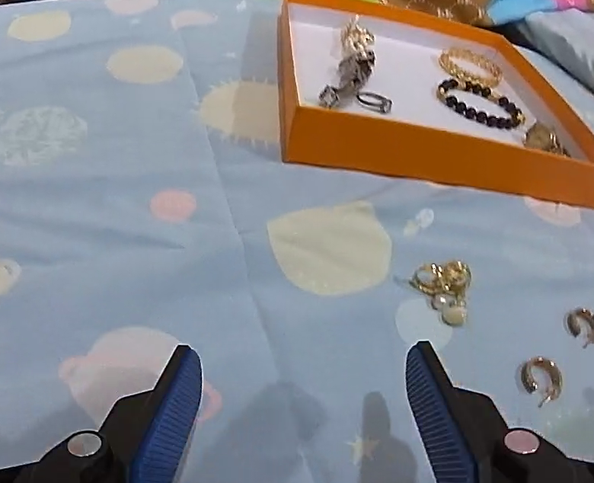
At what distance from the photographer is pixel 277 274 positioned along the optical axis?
0.578 feet

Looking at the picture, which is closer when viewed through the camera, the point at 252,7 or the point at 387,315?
the point at 387,315

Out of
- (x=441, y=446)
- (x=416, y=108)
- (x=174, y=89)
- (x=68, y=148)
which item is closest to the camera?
(x=441, y=446)

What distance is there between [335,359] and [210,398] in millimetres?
44

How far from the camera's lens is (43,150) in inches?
7.83

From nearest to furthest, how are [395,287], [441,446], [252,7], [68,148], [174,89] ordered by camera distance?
1. [441,446]
2. [395,287]
3. [68,148]
4. [174,89]
5. [252,7]

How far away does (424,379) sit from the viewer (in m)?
0.105

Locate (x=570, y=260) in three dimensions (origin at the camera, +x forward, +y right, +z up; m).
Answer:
(0.215, 0.142, -0.010)

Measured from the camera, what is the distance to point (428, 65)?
348mm

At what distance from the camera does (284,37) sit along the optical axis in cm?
28.2

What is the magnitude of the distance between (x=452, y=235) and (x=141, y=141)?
0.155 metres

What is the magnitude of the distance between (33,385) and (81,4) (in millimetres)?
325

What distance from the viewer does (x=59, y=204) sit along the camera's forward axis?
0.179 m

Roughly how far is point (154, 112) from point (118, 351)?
5.52 inches

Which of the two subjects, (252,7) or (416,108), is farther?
(252,7)

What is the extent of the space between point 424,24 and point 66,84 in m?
0.293

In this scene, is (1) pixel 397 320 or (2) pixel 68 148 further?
(2) pixel 68 148

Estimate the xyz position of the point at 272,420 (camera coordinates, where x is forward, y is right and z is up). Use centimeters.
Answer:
(13.7, -0.8, -5.5)

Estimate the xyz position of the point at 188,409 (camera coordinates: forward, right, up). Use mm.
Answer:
(106, -26, -41)

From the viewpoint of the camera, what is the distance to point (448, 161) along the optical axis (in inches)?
8.86

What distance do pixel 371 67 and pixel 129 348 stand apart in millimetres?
243

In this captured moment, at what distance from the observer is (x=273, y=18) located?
354 millimetres

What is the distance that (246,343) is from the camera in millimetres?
154
